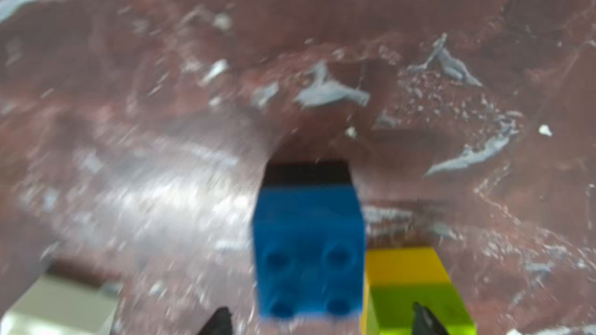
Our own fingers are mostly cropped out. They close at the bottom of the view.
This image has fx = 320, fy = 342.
distance from fingertips to the lime green brick seen at 389,314 in inches? Tell me briefly.
Answer:
It measures 1.0 inches.
Estimate the left/right move needed to align the gripper with the small blue brick seen at 307,220. In inches, please. Tell me briefly.
Answer:
It's 0.2 inches left.
From the camera's perspective on the wrist, up or down to point at the small blue brick seen at 307,220? Tell me briefly.
Answer:
Shift up.
How much reach is still needed along the approach axis to get level with the small blue brick seen at 307,220 in inches? Tell me briefly.
Answer:
Close to 0.3 inches.
